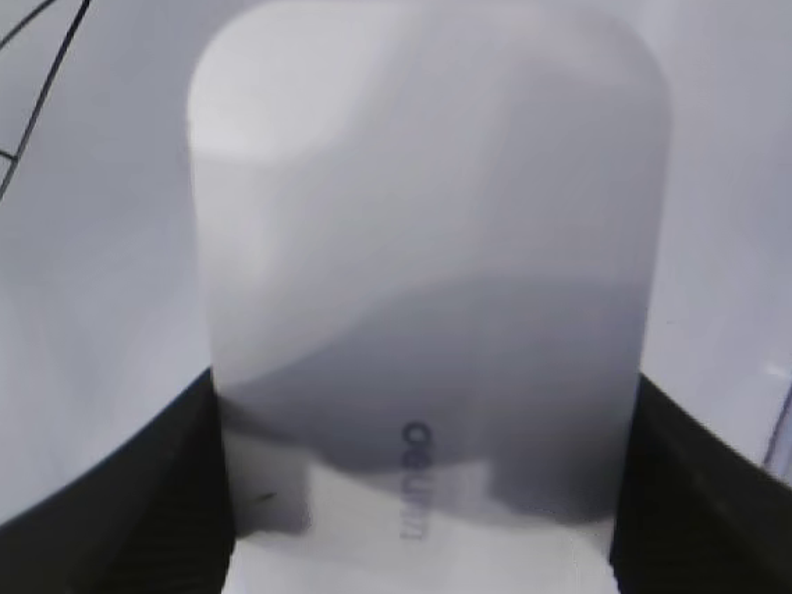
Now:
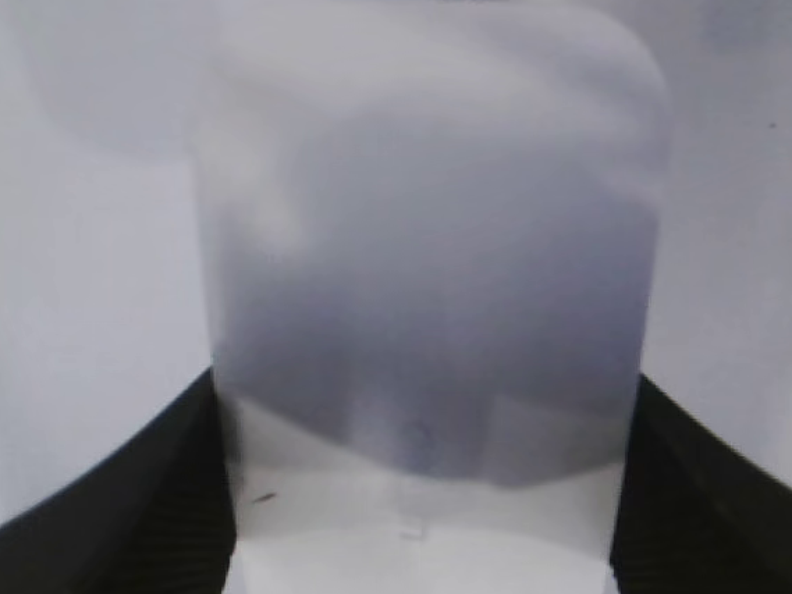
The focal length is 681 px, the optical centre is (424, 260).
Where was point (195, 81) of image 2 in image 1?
[648, 59]
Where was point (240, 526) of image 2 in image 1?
moved
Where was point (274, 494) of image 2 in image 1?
moved
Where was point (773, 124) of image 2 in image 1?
out of view
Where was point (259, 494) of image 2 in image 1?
moved
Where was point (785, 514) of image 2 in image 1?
on the gripper
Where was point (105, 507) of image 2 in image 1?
on the gripper
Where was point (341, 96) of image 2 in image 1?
out of view
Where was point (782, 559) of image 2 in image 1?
on the gripper
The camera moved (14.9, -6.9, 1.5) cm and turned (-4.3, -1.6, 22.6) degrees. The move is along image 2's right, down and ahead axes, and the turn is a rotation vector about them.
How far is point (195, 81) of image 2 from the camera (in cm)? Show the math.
Same point in image 1: (648, 59)
Lens distortion: small
Without the rotation = (648, 59) rotated by (4.3, 1.6, -22.6) degrees = (567, -77)
Disparity in x = 567 - 195 = 372 px
Pixels from centre = 567 - 424 = 143 px
Depth = (focal length * move right - pixels from centre * move ahead) / disparity = (681 * 14.9 - 143 * 1.5) / 372 = (10146.9 - 214.5) / 372 = 9932.4 / 372 = 26.7 cm
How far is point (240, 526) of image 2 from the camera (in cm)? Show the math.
Same point in image 1: it moved, so can't triangulate
Depth by eye: about 11.0 cm
